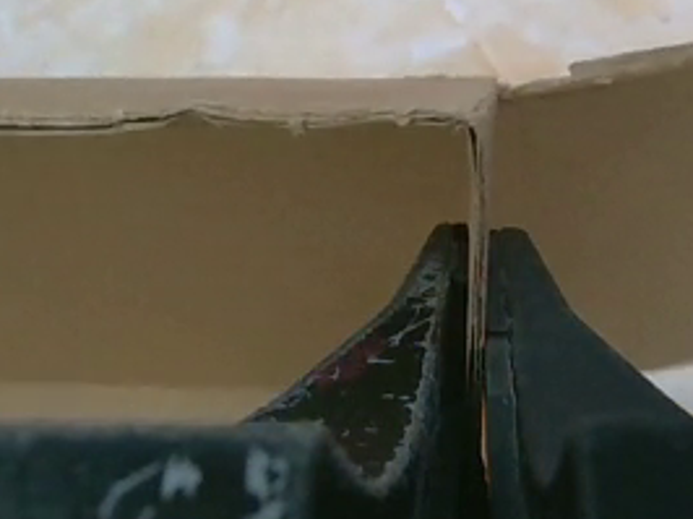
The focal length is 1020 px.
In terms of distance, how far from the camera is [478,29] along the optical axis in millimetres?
397

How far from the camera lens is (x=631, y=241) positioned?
9.02 inches

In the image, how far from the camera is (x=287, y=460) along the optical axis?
1.44 inches

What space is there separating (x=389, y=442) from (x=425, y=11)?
1.134 feet

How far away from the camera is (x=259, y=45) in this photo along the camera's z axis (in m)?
0.410

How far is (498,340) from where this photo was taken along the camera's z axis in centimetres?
10.3

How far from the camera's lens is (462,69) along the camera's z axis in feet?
1.281

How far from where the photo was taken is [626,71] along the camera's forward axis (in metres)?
0.178

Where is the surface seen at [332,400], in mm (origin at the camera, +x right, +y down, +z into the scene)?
(-1, 12, 90)

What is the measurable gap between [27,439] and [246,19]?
39.4 centimetres

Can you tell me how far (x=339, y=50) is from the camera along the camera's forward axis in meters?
0.402

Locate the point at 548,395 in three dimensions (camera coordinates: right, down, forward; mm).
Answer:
(18, 12, 89)

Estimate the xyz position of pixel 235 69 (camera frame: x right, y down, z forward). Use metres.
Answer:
(-0.043, -0.075, 0.406)

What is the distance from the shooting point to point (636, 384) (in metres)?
0.091
